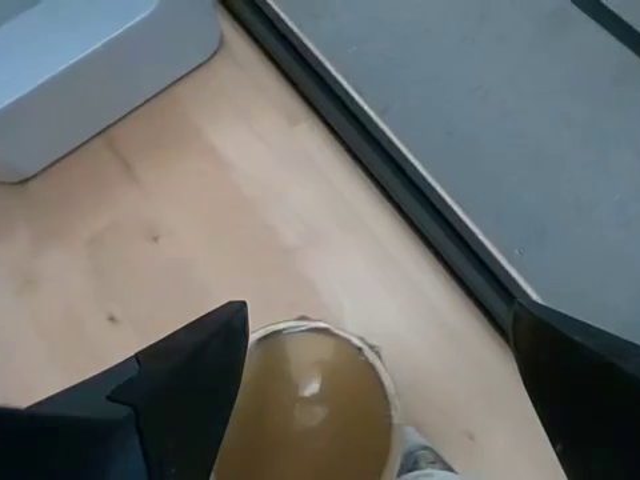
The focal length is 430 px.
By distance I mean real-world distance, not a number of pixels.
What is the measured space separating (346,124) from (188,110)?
0.349ft

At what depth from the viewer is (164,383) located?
0.066 meters

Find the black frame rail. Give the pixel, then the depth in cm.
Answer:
(376, 175), 24.6 cm

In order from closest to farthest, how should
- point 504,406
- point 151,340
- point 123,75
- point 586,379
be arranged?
1. point 586,379
2. point 504,406
3. point 151,340
4. point 123,75

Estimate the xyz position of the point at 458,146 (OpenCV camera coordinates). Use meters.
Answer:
(0.083, -0.056, 0.255)

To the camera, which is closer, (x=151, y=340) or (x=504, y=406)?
(x=504, y=406)

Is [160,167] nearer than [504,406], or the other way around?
[504,406]

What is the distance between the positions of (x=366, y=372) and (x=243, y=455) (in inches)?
1.58

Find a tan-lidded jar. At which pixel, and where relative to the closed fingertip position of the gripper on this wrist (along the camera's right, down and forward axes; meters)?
(312,399), offset (-0.017, 0.026, 0.014)

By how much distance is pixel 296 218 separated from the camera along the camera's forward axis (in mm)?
253

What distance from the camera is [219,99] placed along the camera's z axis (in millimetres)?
283

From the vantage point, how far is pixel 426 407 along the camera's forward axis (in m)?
0.216

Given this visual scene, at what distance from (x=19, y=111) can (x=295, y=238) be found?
161 mm

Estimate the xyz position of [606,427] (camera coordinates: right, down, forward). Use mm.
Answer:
(49, 32, 71)

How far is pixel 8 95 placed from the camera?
29.8 centimetres

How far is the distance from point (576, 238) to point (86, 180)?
292mm

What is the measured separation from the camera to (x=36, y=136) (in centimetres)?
25.4

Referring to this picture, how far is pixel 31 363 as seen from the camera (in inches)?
9.49

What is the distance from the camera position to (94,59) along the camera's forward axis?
0.784 feet
